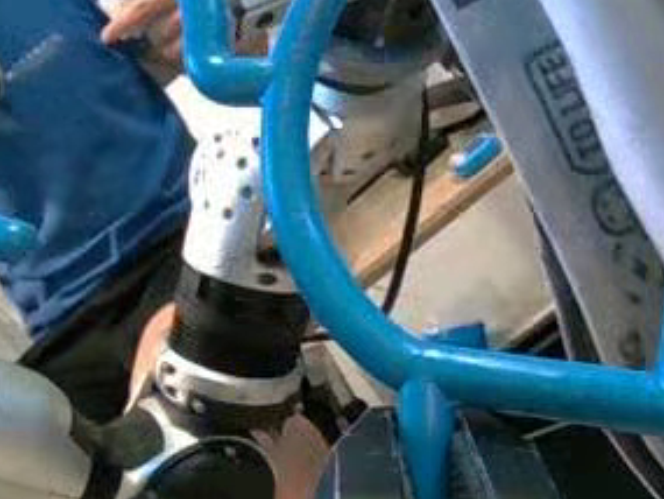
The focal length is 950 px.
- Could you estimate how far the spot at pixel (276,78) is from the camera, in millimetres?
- 107 mm
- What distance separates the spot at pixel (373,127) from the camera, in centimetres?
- 34.9 cm
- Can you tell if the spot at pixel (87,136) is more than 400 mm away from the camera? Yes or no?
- yes
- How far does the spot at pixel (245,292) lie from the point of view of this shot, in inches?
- 15.0 in
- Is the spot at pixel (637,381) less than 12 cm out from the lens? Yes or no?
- yes
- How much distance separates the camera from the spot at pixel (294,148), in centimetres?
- 11.0 cm
